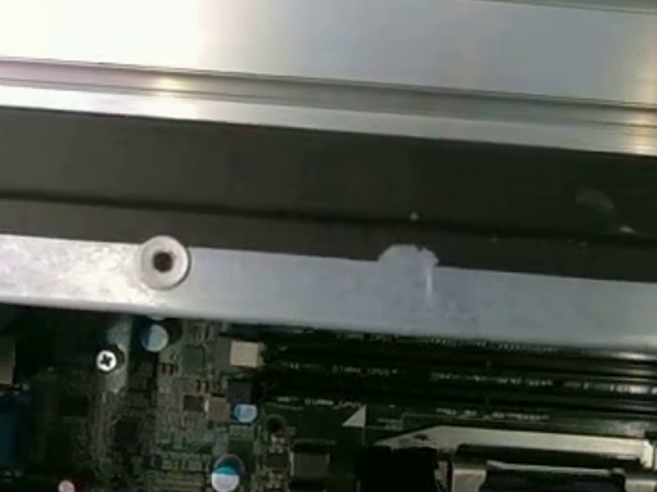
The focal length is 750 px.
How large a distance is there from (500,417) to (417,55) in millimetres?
117

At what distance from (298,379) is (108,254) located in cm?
15.4

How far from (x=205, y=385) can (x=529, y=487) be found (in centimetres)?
9.6

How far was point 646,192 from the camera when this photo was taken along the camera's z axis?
0.069m

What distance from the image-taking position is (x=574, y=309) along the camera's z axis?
0.071 m

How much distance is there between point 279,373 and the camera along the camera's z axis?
0.719 feet

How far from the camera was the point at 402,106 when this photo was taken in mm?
246

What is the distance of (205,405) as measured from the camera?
0.221 m

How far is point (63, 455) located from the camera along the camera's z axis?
0.729ft

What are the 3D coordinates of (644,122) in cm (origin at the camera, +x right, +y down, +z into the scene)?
(10.4, -4.1, 24.3)

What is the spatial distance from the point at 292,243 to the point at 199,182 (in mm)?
10

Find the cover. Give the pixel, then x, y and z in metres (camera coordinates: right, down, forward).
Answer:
(538,453), at (0.060, 0.059, 0.218)

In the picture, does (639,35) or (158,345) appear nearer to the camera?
(158,345)

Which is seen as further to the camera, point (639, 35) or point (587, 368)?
point (639, 35)

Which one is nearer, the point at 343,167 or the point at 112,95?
the point at 343,167

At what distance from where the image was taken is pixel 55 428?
0.729 ft

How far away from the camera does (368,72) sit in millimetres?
245

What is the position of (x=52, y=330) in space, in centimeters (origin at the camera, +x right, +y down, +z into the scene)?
(-8.0, 2.4, 22.2)
